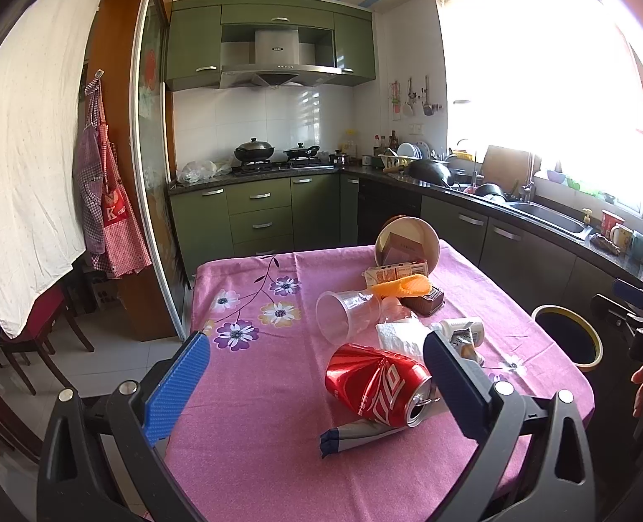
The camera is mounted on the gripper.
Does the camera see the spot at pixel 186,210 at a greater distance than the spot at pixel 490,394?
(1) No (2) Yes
2
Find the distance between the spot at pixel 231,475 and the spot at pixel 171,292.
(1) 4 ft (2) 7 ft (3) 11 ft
1
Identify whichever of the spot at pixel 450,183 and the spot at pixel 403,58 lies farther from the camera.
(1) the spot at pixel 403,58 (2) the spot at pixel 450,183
1
